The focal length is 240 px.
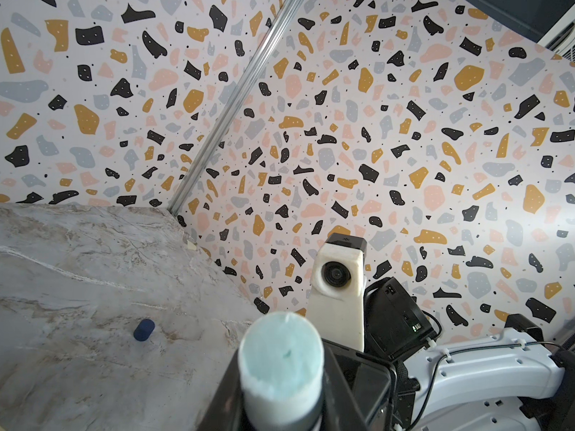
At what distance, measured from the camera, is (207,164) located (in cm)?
81.4

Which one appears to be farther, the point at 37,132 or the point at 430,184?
the point at 430,184

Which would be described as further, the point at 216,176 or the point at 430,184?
the point at 216,176

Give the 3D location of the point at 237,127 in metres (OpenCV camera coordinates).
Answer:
(-0.161, -0.259, 0.783)

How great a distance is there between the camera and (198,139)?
0.759 metres

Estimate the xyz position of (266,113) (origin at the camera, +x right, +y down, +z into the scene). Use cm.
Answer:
(-6.6, -29.1, 75.8)

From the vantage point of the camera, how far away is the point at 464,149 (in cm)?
62.1

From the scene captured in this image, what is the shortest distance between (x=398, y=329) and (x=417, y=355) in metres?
0.091

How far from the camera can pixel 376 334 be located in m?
0.235

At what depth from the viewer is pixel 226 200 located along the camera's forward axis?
2.622 feet

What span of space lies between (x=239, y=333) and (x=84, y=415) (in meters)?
0.312

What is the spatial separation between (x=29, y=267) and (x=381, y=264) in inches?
28.90

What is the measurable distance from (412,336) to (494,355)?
15.5cm

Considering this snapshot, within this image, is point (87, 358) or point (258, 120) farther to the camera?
point (258, 120)

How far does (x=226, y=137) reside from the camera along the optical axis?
793mm

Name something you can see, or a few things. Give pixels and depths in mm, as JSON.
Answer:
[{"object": "glue stick", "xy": [281, 358], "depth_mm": 65}, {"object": "cap", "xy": [143, 330], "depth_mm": 400}]

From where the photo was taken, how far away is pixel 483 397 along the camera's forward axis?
0.918 ft

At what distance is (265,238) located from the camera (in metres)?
0.763
